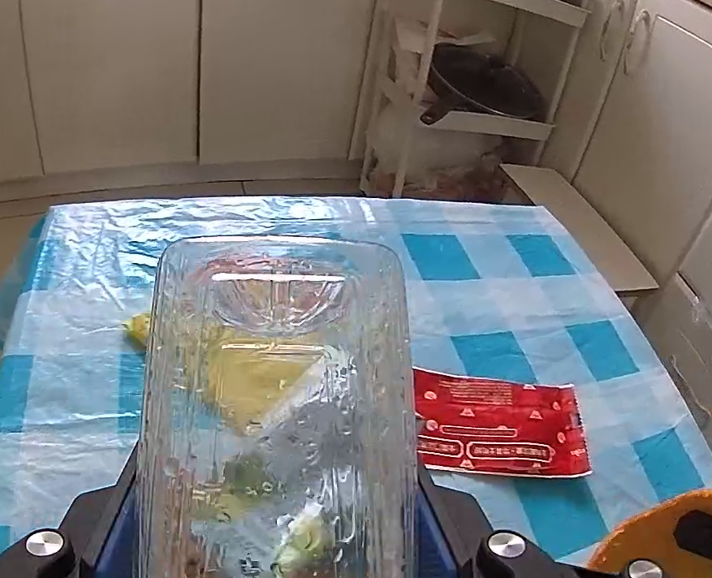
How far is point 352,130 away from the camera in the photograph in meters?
1.160

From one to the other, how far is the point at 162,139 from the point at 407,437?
108.1 centimetres

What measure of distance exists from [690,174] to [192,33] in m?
0.968

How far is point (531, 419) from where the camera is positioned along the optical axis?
29.2 cm

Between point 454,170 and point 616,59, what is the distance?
0.447 m

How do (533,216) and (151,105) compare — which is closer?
(533,216)

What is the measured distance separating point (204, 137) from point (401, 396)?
42.22 inches

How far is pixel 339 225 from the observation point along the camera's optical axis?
16.35 inches

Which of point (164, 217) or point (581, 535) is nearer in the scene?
point (581, 535)

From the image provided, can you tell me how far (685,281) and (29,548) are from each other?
949mm

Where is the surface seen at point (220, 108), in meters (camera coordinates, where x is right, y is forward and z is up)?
(-0.282, 1.010, 0.397)

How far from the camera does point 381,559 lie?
0.083 meters

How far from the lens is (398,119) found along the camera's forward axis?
99.6 centimetres

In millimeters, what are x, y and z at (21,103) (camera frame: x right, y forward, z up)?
(-685, 834, 412)

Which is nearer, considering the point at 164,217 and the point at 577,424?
the point at 577,424

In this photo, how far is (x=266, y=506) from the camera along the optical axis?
0.276ft

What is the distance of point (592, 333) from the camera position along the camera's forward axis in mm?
384

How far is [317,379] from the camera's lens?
96mm

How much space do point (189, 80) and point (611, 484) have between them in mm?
1007

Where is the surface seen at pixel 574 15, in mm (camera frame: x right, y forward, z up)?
(461, 832, 547)

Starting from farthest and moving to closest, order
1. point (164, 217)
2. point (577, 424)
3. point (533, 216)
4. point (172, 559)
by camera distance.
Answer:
point (533, 216) > point (164, 217) > point (577, 424) > point (172, 559)

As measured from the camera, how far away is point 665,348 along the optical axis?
0.792 m

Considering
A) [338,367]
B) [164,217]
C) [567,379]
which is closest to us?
[338,367]
